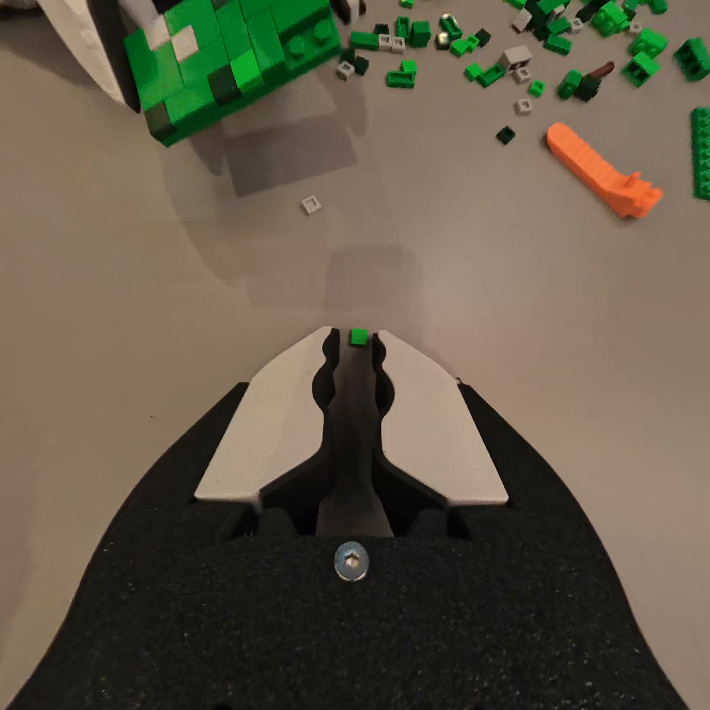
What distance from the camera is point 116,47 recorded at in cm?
9.2

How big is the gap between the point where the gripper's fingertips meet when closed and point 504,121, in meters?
0.163

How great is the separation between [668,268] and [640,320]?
0.128 ft

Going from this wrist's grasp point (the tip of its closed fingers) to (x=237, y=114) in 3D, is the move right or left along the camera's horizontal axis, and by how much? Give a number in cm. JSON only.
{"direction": "left", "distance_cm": 6.5}

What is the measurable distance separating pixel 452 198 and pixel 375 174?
0.148ft

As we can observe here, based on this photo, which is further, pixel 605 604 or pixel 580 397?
pixel 580 397

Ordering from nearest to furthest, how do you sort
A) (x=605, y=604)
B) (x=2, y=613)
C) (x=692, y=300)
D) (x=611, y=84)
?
(x=605, y=604) < (x=2, y=613) < (x=692, y=300) < (x=611, y=84)

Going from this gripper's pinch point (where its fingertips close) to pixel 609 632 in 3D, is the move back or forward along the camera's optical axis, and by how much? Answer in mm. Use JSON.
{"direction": "back", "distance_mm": 98}

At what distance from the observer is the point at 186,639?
0.041 meters

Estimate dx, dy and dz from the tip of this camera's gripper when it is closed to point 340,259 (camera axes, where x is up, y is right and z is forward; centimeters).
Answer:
(4.0, -0.8, 1.1)

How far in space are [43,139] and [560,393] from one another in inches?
11.53

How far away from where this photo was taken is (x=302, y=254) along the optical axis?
15.3 cm

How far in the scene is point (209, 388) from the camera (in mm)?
137

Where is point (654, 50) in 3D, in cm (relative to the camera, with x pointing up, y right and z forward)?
(19.5, 19.2, 19.1)

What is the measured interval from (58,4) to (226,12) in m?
0.047

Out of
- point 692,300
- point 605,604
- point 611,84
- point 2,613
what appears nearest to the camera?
point 605,604

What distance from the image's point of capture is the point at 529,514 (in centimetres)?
6.0

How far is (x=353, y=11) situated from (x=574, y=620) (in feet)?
0.511

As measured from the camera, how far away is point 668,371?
157mm

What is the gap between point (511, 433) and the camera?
3.05 inches

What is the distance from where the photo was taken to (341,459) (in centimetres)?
13.6

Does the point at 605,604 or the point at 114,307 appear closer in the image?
the point at 605,604

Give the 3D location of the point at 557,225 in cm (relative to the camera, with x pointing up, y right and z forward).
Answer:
(7.4, 11.5, 16.9)

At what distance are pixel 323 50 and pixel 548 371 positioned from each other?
0.521ft

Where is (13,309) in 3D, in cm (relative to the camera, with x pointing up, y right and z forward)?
(2.1, -15.6, 13.6)

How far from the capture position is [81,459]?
12.7 cm
